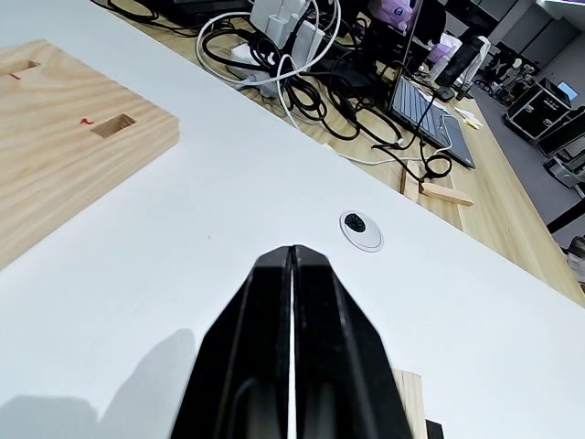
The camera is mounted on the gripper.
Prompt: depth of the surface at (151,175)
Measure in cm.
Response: 23.0 cm

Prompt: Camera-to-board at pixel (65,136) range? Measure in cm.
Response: 18.7 cm

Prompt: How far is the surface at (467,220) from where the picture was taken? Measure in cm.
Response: 46.6 cm

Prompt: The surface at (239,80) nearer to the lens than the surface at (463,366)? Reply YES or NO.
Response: NO

